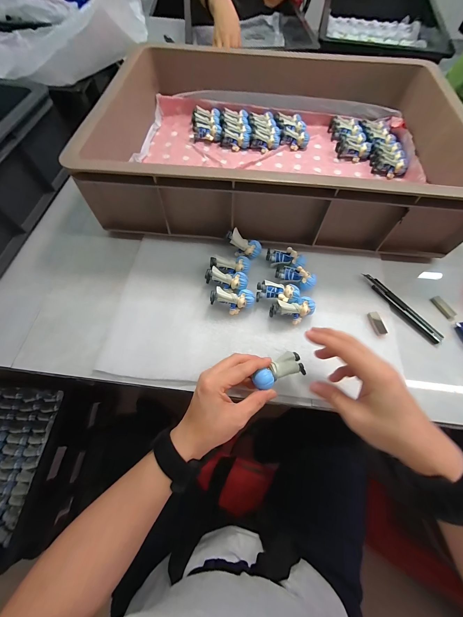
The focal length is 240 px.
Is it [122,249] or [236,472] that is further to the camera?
[236,472]

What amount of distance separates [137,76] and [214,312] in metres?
0.471

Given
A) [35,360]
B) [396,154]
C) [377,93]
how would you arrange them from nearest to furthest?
1. [35,360]
2. [396,154]
3. [377,93]

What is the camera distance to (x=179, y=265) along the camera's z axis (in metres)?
0.396

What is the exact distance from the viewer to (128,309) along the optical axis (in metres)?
0.349

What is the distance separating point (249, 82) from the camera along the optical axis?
0.611 m

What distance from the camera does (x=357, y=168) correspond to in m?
0.498

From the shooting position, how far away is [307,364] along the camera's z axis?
31.9 cm

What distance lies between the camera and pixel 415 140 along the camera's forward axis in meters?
0.459

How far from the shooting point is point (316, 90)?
0.601 meters

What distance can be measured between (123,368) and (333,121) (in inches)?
26.09

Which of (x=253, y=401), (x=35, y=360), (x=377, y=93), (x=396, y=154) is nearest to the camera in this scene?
(x=253, y=401)

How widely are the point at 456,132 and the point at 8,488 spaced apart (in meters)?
1.233

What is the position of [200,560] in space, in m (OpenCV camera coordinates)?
(-0.042, 0.336, 0.317)

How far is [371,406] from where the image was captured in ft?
0.702

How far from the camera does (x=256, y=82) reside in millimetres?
610

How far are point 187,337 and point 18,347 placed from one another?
240 millimetres

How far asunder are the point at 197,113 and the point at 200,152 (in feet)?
0.335

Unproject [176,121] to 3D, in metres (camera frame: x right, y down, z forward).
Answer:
(-0.128, -0.441, 0.557)

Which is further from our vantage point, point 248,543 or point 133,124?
point 133,124

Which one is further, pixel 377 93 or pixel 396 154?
pixel 377 93

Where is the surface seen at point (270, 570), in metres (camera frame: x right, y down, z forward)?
(0.049, 0.331, 0.299)

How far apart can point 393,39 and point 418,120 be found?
21.35 inches
